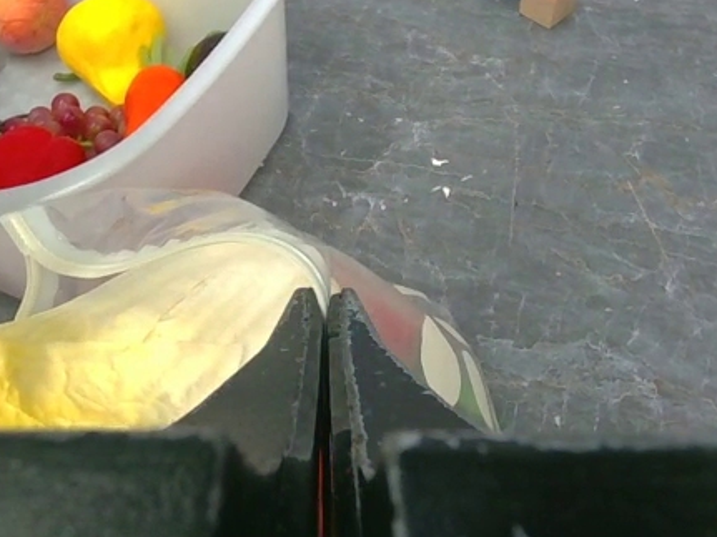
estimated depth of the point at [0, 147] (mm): 396
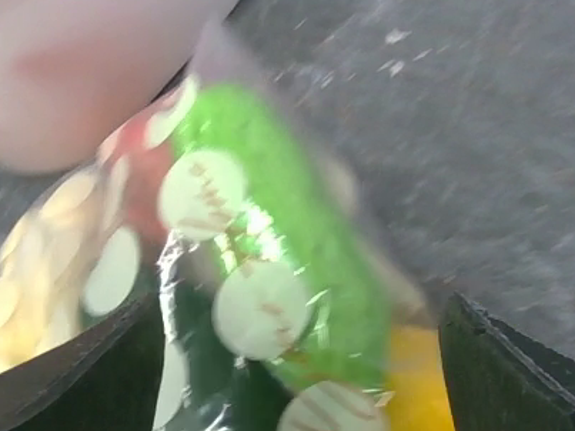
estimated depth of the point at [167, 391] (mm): 177
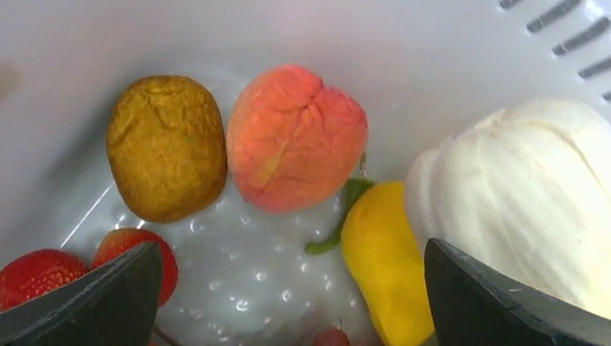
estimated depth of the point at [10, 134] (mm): 162
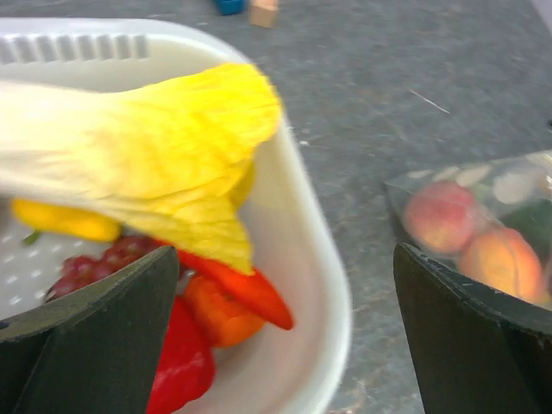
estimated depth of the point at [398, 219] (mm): 436
